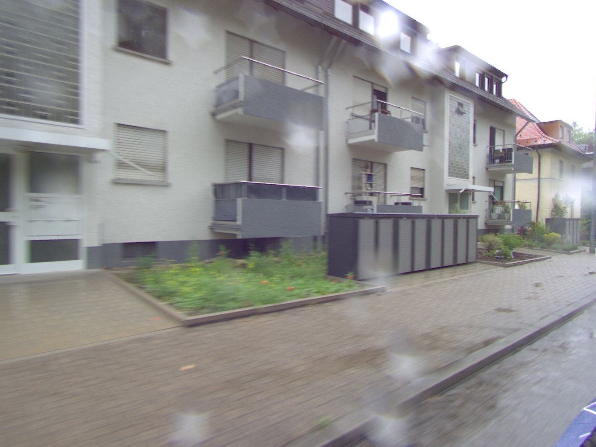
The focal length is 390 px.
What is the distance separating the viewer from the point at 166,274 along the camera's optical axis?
6919 millimetres

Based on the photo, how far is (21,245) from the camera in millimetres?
6776

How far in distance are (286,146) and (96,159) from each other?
5487 millimetres

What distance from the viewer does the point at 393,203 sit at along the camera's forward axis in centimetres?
1296

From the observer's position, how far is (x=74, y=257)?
7369mm

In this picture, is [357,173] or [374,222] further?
[357,173]

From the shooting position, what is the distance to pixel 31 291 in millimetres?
6847

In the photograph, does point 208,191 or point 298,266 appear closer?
point 298,266

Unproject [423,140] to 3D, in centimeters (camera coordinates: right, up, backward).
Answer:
(531, 338, -1646)

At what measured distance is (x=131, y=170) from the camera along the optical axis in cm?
867

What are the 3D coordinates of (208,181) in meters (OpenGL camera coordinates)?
(-2.32, 1.05, -9.88)

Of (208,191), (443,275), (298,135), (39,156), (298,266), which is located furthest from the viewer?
(298,135)

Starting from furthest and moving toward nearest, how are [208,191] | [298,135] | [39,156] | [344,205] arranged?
[344,205]
[298,135]
[208,191]
[39,156]

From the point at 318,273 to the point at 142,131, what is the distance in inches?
201

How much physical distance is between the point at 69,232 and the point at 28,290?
1.19m

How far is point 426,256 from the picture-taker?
31.5ft

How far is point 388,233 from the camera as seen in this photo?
8.49m

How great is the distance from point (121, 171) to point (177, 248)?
2165 millimetres

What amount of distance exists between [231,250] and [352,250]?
385 centimetres

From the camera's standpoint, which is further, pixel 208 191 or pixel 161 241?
pixel 208 191

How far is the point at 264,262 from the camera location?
8235 mm

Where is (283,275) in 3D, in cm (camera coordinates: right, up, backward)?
(-31, -103, -797)

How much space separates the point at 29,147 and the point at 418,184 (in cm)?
1381
